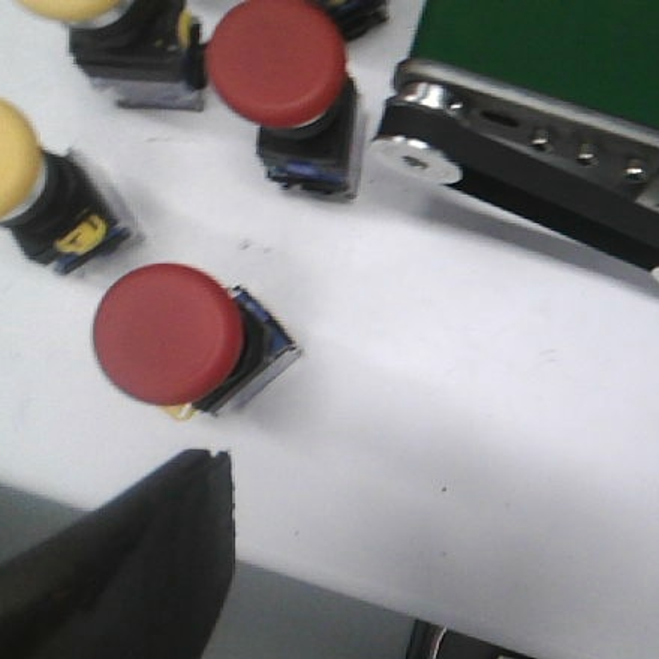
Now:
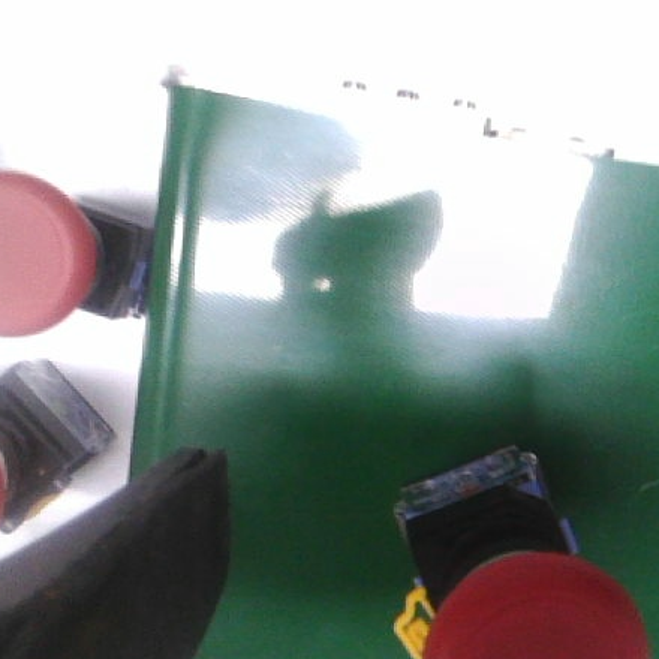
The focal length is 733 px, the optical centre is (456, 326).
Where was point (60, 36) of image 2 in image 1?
out of view
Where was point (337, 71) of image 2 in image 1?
out of view
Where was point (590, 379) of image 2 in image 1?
out of view
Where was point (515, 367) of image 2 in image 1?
out of view
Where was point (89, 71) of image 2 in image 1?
out of view
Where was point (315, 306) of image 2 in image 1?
out of view
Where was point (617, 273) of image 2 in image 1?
out of view
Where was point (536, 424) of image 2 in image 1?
out of view
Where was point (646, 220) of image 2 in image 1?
out of view
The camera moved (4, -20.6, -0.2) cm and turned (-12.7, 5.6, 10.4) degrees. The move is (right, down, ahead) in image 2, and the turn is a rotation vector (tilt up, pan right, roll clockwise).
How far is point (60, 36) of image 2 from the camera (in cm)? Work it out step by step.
In image 1: out of view, so can't triangulate
Estimated depth ≈ 23.4 cm
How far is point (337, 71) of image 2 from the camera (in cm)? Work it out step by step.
In image 1: out of view, so can't triangulate
Estimated depth ≈ 24.3 cm
